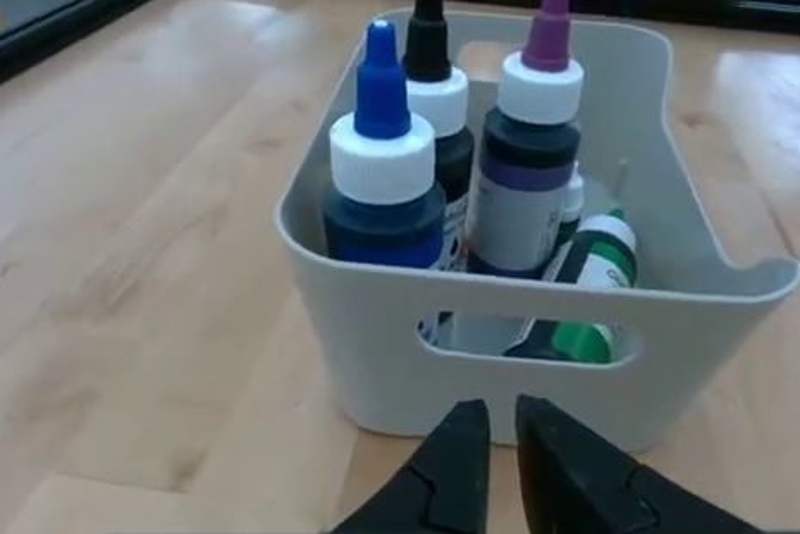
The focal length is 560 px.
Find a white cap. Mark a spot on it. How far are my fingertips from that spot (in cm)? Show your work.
Where the fingertips would meet: pixel (496, 412), depth: about 11.0 cm
White cap: pixel (537, 93), depth: about 17.7 cm
Forward = object depth - fingertip depth = 17.7 - 11.0 = 6.7 cm
Right of the fingertips: about 1.9 cm
Down from the fingertips: about -8.9 cm
Total distance = sqrt(forward^2 + right^2 + down^2) = sqrt(6.7^2 + 1.9^2 + (-8.9)^2) = 11.3 cm
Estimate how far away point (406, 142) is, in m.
0.138
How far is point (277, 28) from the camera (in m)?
0.471
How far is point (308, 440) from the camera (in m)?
0.191
